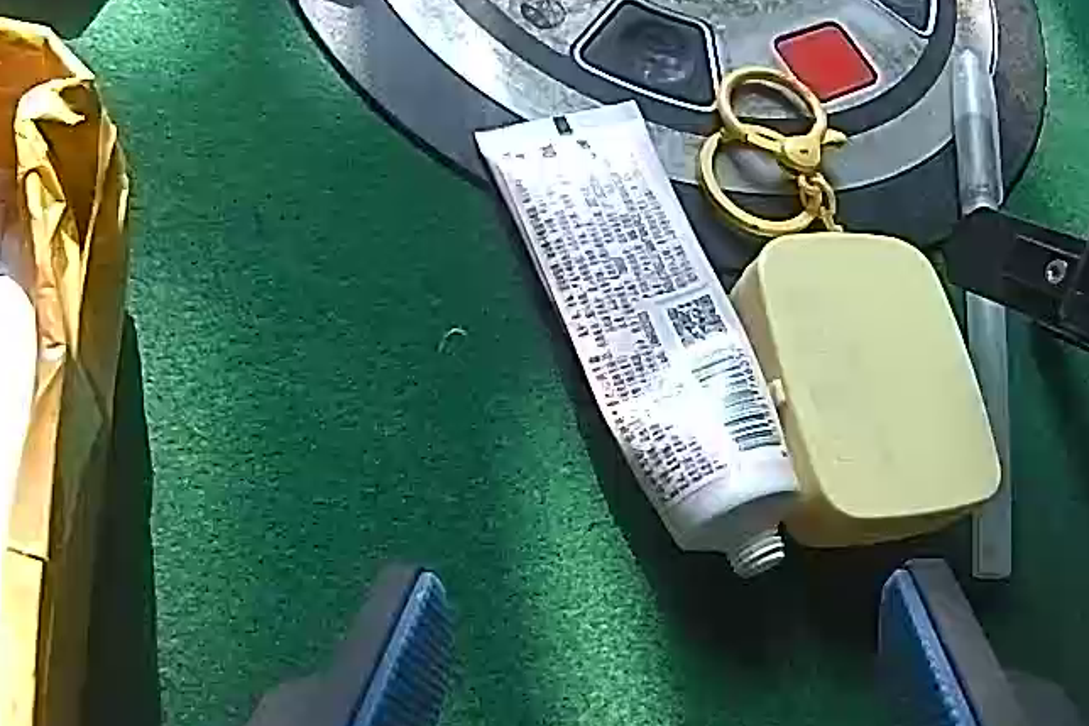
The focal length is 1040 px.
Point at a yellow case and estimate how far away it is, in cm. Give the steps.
Location: (848, 324)
Edges: (832, 234), (901, 536)
Span in the image = √((901 − 832)² + (536 − 234)²) = 310 px
Physical span ≈ 6.2 cm
Distance from the camera = focal length × physical span / span in the image = 1040 × 6.2 / 310 = 20.8 cm
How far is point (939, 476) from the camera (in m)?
0.195
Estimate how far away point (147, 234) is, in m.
0.185
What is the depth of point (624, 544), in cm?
19.1
